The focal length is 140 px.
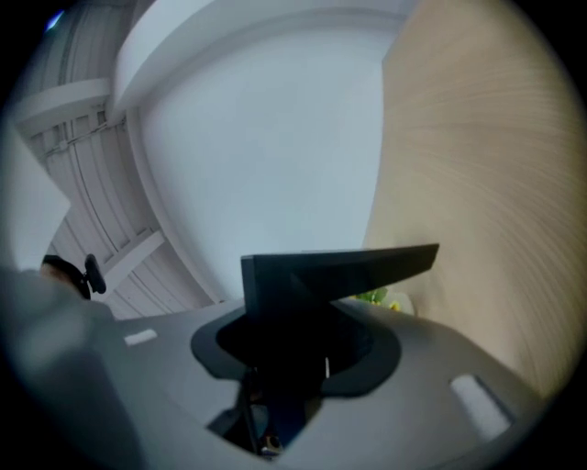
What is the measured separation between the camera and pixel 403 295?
0.792 ft

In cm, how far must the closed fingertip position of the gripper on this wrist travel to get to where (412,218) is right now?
34.5

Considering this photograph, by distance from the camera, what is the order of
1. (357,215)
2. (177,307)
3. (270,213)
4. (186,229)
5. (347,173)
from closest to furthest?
(347,173), (357,215), (270,213), (186,229), (177,307)

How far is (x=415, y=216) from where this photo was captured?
10.12 inches

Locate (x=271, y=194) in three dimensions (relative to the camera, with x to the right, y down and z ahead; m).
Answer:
(-0.132, -0.201, 0.751)

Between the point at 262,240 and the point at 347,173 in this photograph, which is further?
the point at 262,240

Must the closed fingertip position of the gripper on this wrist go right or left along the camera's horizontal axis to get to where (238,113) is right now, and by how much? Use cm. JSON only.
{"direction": "left", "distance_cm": 27.3}

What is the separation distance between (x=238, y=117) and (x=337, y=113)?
475 millimetres

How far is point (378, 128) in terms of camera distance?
0.444 metres

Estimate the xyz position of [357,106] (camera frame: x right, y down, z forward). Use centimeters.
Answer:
(25.2, -49.8, 41.9)

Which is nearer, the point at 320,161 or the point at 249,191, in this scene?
the point at 320,161

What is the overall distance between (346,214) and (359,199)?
0.103 meters

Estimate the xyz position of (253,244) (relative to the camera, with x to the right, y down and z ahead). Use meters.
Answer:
(-0.311, 0.109, 1.018)

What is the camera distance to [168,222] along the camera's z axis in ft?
3.752

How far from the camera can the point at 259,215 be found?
2.797ft

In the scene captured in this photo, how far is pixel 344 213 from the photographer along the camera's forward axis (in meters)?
0.703

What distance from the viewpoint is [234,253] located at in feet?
3.774

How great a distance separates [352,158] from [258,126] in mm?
466

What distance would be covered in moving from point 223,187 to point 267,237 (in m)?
0.436

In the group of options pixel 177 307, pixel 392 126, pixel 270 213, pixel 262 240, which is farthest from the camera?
pixel 177 307

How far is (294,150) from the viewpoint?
1.932 ft

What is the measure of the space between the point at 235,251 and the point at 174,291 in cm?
144.9

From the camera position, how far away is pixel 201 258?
137.9cm

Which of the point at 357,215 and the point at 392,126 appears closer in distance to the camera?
the point at 392,126

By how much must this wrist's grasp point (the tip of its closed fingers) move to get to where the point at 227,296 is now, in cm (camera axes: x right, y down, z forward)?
(-98.3, 93.7, 170.9)

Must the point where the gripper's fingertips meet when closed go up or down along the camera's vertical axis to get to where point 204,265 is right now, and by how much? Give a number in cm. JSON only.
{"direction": "down", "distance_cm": 37.0}

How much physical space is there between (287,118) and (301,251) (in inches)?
29.96
